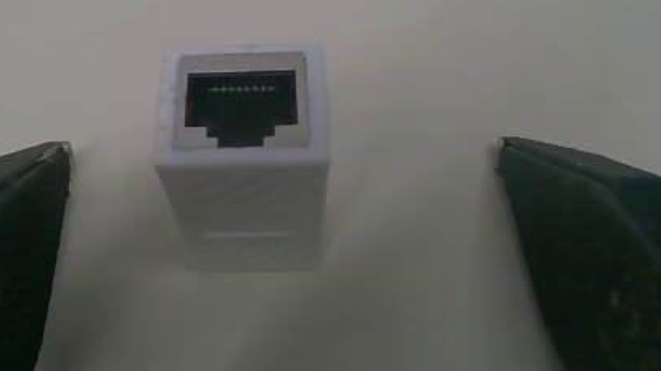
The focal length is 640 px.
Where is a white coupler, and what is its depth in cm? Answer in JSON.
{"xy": [243, 158], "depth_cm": 7.7}
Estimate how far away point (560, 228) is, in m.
0.080
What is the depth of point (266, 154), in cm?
7.8
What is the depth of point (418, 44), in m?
0.119
